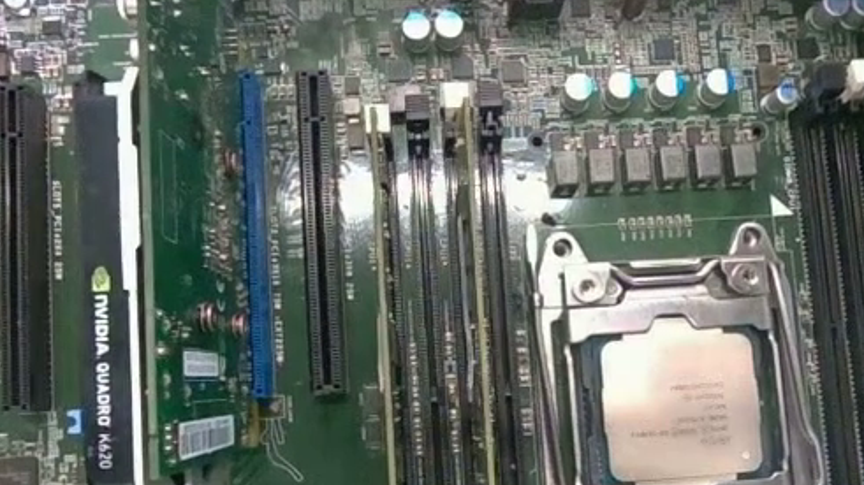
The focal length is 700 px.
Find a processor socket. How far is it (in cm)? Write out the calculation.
Location: (673, 399)
Edges: (673, 319), (687, 480)
Span in the image = sqrt((687 - 673)^2 + (480 - 319)^2) = 162 px
Physical span ≈ 4.4 cm
Distance = focal length * physical span / span in the image = 700 * 4.4 / 162 = 19.0 cm
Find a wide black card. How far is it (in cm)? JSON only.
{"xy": [109, 334], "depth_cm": 12.5}
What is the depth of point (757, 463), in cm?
19.0
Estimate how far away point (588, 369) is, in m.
0.19
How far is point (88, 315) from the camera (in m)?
0.12
